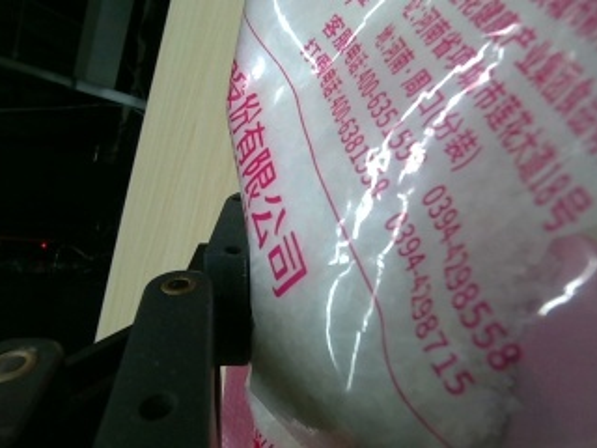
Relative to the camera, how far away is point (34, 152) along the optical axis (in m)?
1.513

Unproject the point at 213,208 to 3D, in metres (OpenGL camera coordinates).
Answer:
(-0.073, 0.014, -0.350)

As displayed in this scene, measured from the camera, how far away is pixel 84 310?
1.561 meters

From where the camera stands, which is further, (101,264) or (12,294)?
(101,264)

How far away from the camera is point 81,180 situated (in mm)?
1638

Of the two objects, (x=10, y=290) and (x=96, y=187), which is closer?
(x=10, y=290)

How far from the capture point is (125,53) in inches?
59.81

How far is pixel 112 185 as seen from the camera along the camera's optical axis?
5.647 ft

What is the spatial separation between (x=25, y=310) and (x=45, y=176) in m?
0.508

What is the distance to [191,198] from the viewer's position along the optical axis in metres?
0.375

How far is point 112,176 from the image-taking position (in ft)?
5.623

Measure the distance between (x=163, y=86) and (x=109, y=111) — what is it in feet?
4.652

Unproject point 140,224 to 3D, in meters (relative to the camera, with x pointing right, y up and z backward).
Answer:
(-0.172, -0.001, -0.443)

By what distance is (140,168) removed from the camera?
456 mm

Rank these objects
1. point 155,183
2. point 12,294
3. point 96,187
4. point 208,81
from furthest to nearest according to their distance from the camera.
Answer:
point 96,187 > point 12,294 > point 155,183 > point 208,81

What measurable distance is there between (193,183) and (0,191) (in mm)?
1492

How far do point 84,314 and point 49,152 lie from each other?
637 mm

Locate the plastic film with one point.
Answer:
[465,232]
